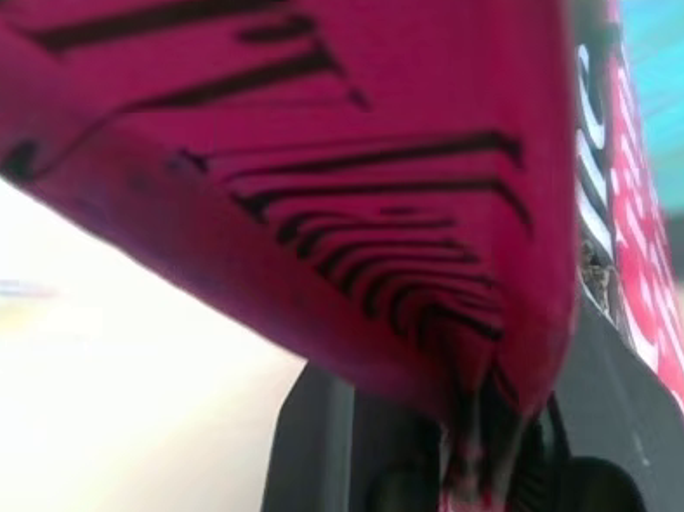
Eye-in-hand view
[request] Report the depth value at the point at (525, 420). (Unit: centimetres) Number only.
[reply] 6.6
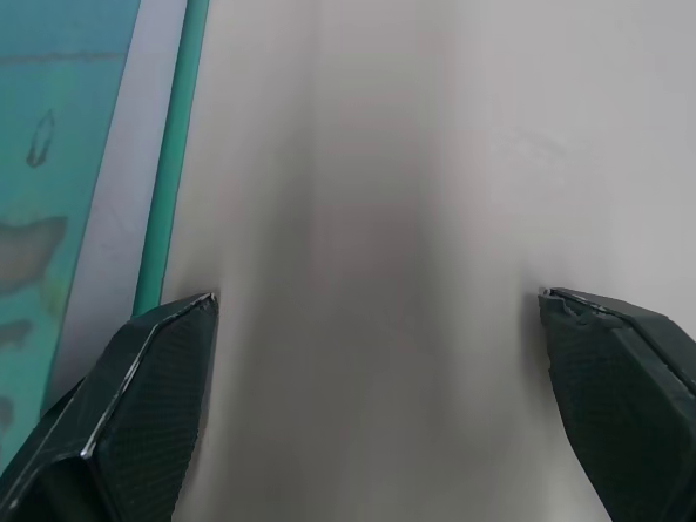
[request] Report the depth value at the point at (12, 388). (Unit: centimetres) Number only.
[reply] 7.1
